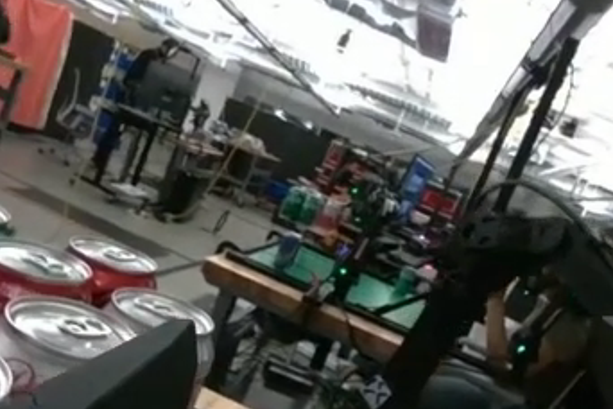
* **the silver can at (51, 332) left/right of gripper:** left
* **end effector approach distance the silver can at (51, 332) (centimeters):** 10.2
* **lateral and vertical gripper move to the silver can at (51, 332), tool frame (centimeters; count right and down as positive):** -12.6, 5.3
